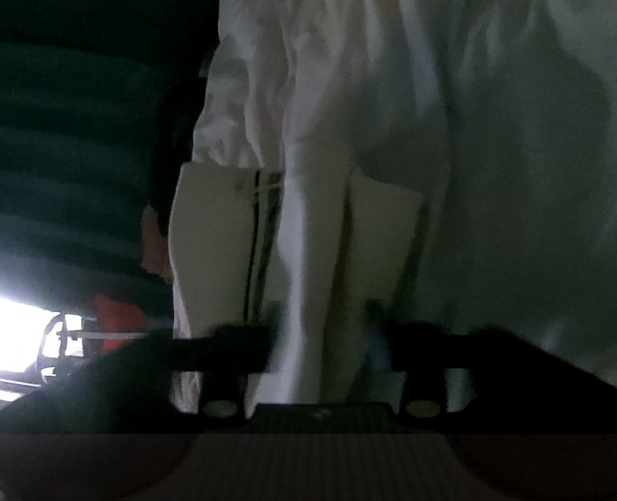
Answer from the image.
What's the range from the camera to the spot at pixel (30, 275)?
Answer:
About 1173 millimeters from the camera.
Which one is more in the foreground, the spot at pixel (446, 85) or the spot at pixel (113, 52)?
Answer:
The spot at pixel (446, 85) is nearer the lens.
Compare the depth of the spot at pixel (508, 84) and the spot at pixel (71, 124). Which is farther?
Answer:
I'd go with the spot at pixel (71, 124).
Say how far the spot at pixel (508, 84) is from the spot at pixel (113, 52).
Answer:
It's about 1497 millimeters.
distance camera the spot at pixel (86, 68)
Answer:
Roughly 1059 millimeters from the viewpoint.
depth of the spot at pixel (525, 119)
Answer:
I'd estimate 122 millimeters.
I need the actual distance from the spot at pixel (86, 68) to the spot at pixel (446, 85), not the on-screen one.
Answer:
About 1490 millimeters.
